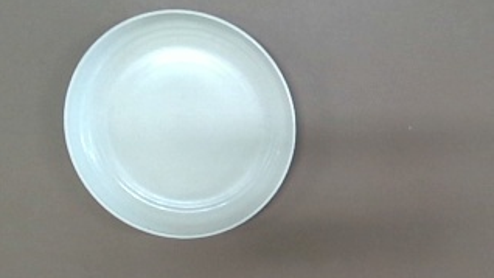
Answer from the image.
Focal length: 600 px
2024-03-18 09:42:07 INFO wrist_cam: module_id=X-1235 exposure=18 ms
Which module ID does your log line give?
The module ID is X-1235.
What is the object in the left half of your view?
A white plate.
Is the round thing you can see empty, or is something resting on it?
It's empty.
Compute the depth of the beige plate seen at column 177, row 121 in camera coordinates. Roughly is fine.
54 cm
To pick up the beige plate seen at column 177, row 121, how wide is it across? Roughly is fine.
20 cm
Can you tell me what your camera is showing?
I see an empty, round white plate on a plain brownish-grey surface.
